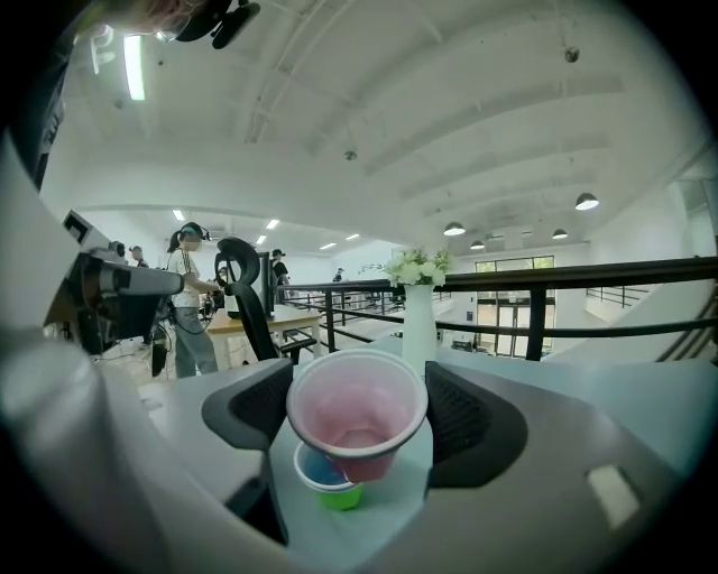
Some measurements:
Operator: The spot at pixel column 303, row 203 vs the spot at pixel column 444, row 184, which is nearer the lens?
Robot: the spot at pixel column 303, row 203
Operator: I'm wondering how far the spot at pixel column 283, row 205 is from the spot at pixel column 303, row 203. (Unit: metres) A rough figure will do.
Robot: 0.4 m
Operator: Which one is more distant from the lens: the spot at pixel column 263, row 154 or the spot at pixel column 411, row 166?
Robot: the spot at pixel column 411, row 166
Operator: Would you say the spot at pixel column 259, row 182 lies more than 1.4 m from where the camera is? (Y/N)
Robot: Y
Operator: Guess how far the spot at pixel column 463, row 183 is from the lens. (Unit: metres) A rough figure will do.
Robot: 3.7 m
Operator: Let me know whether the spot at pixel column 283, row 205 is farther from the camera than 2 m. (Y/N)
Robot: Y
